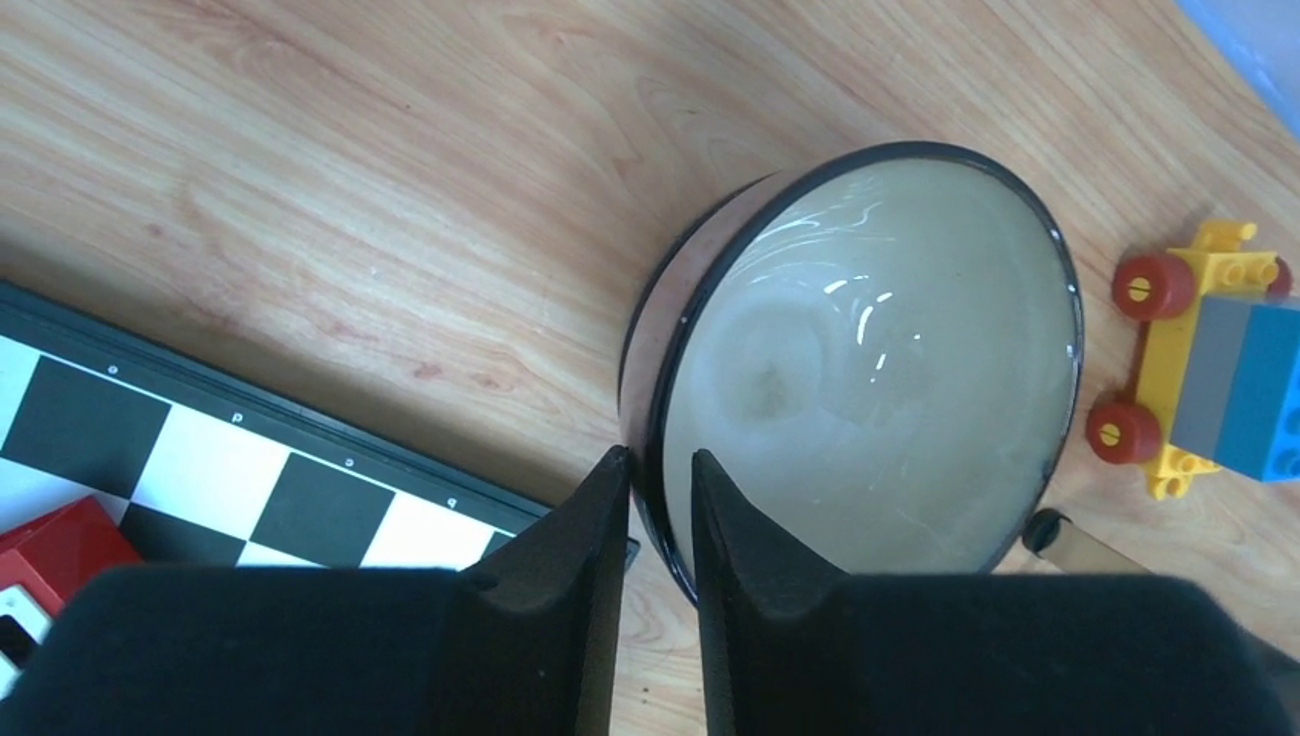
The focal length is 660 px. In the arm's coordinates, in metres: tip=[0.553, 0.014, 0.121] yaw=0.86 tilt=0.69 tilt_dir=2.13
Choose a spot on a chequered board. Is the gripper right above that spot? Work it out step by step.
Chequered board: at (218, 497)
Spot straight below the gripper: (658, 457)
Error right in the image ≈ -0.124 m
Error up in the image ≈ -0.037 m
Image right, in the arm's axes = (cos(yaw), sin(yaw)) = (cos(0.86), sin(0.86)) = (0.652, 0.758)
Image up, in the arm's axes = (-sin(yaw), cos(yaw)) = (-0.758, 0.652)
Move = error right × image right + error up × image up = -0.124 × (0.652, 0.758) + (-0.037) × (-0.758, 0.652) = (-0.053, -0.118) m
Goal = tip + move = (0.553, 0.014) + (-0.053, -0.118) = (0.500, -0.104) m
Length of the move = √((-0.053)² + (-0.118)²) = 0.129 m
Lined up (within 0.02 m)? 0.129 ≥ 0.02, so no
